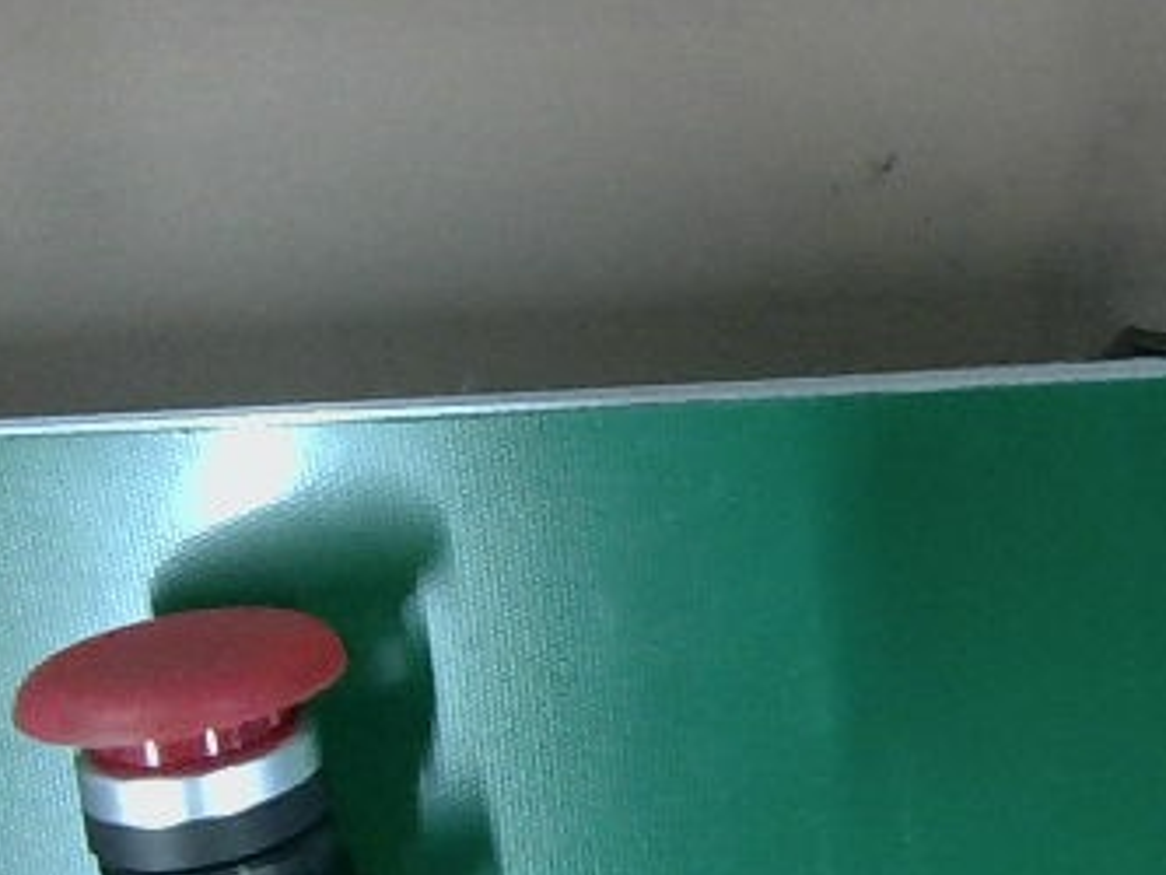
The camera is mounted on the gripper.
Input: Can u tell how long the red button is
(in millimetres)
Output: approx. 38 mm
